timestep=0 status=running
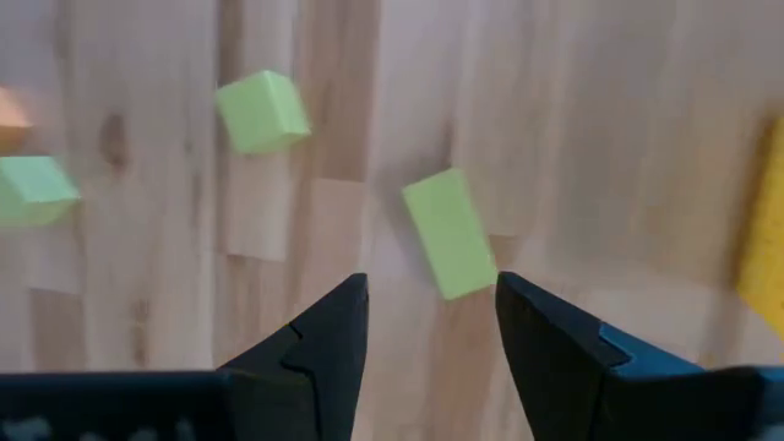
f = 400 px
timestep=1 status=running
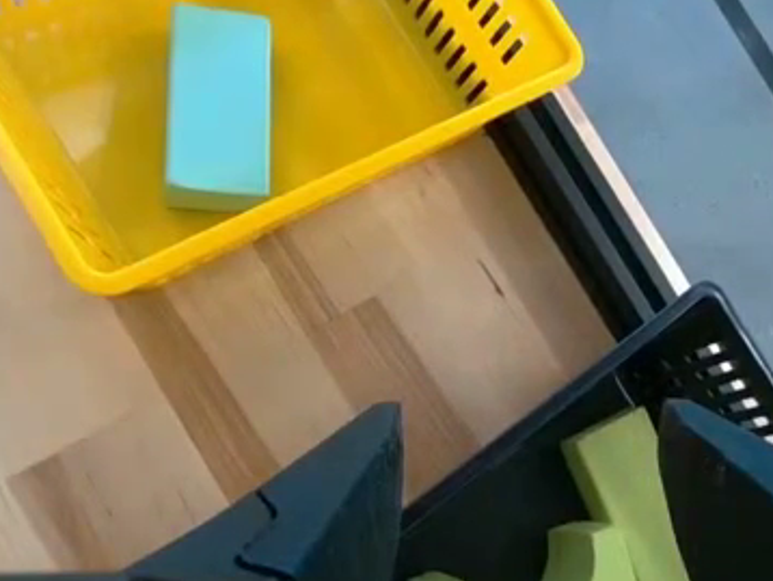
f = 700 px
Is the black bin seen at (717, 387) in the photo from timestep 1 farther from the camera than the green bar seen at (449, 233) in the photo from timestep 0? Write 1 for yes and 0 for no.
1

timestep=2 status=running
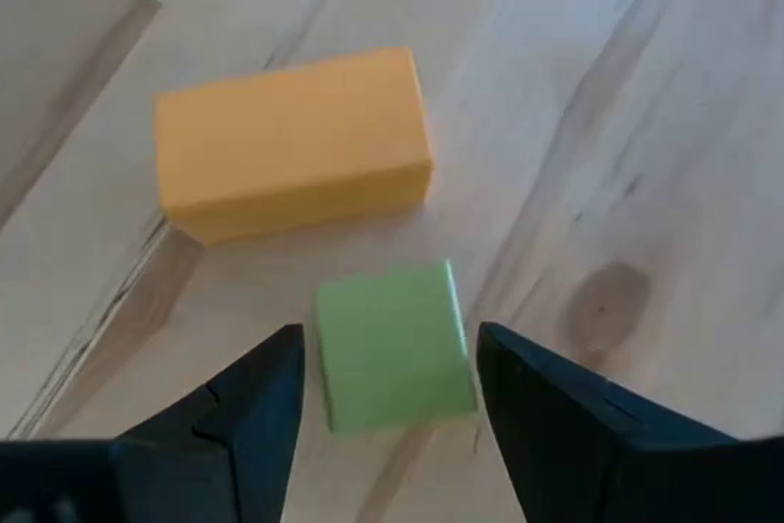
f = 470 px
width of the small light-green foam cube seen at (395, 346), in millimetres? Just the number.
30

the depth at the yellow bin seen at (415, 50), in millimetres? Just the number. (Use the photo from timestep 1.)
254

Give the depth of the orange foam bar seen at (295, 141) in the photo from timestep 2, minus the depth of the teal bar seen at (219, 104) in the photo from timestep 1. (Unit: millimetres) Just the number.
-104

